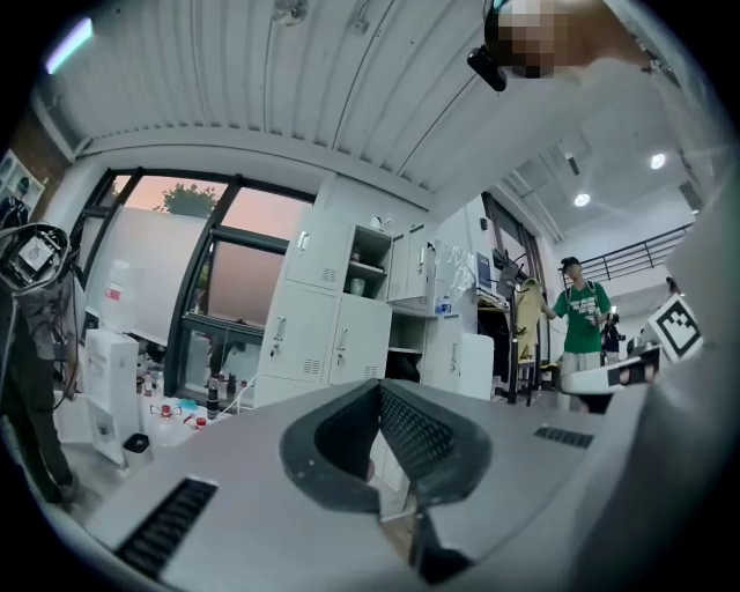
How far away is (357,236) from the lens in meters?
1.103

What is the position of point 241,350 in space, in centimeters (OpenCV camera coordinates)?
(-116.8, 50.1, 130.1)

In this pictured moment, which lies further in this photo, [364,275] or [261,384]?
[364,275]

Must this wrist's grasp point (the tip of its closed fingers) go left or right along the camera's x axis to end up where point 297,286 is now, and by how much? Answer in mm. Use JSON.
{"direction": "left", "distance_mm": 363}

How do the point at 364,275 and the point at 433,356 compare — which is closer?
the point at 433,356

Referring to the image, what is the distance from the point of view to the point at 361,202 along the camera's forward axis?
5.189 feet

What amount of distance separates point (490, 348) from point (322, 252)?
122.9 cm

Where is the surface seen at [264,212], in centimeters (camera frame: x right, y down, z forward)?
(-109.7, -83.7, 151.0)

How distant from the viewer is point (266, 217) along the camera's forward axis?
4.947ft

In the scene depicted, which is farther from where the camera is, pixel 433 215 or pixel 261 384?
pixel 433 215

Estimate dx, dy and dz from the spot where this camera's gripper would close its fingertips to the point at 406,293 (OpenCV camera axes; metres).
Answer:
(0.159, -0.061, 0.745)

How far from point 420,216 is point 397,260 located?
1173 mm

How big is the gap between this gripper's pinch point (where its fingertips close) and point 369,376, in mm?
799

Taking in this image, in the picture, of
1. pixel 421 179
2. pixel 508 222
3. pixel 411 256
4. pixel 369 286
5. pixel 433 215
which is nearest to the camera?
pixel 411 256

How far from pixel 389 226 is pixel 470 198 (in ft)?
3.665

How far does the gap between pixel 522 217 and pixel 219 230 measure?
21.184 ft

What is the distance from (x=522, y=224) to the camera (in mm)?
4095

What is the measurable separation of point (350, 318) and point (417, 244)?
1.699 feet

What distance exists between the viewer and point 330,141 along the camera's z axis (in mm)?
1356

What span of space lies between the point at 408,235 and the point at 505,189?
4.546 m

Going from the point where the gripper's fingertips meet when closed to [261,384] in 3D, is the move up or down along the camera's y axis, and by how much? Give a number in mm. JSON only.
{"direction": "down", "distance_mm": 337}

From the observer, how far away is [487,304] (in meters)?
1.625

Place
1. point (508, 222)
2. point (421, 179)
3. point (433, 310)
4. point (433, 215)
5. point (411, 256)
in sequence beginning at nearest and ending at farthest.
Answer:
1. point (411, 256)
2. point (433, 310)
3. point (421, 179)
4. point (433, 215)
5. point (508, 222)

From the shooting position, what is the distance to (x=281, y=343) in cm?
71.0

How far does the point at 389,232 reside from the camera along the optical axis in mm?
1082

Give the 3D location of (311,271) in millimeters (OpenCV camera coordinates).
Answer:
(-300, -116, 830)

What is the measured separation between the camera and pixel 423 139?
48.88 inches
